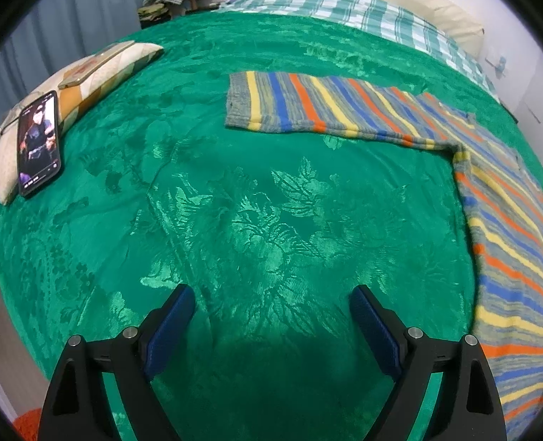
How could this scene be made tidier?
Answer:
Fold the striped cloth neatly and set it to one side. Then pull the green fabric flat to smooth out its wrinkles, and move the phone-like device somewhere it won't get knocked.
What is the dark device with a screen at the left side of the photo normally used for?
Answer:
It looks like a phone, which is normally used for calls, messages and apps.
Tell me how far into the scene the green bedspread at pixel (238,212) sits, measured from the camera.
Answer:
about 13.0 cm
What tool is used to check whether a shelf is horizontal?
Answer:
A spirit level
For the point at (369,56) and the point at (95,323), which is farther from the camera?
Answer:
the point at (369,56)
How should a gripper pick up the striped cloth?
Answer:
Pinch a loose edge or fold gently and lift slowly so the fabric doesn't snag or stretch.
